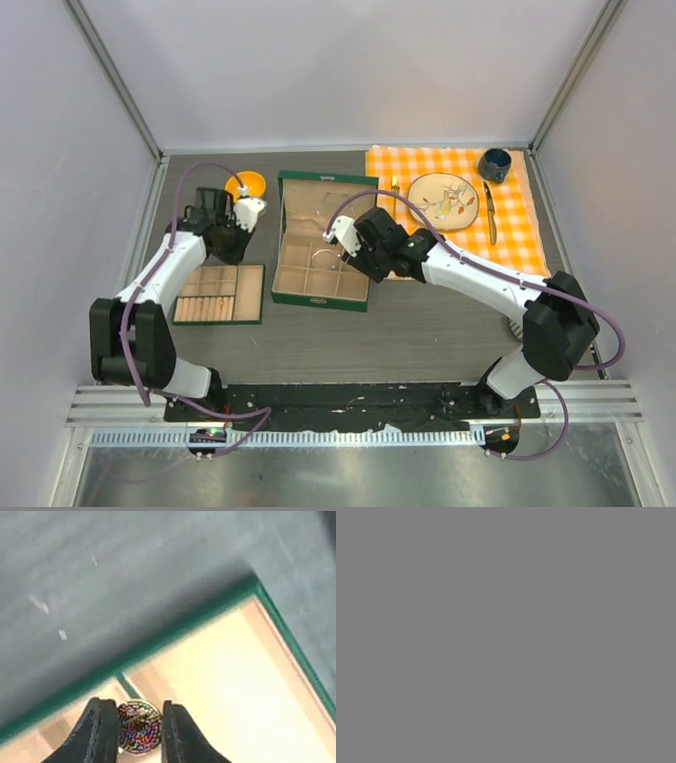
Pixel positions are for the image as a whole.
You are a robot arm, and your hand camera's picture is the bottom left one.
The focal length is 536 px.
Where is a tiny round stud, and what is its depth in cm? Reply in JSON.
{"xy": [139, 727], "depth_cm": 14.9}
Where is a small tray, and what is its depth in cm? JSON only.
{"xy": [184, 631], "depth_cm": 21.5}
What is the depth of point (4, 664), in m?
0.248
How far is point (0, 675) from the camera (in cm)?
25.0
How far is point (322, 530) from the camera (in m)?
0.215
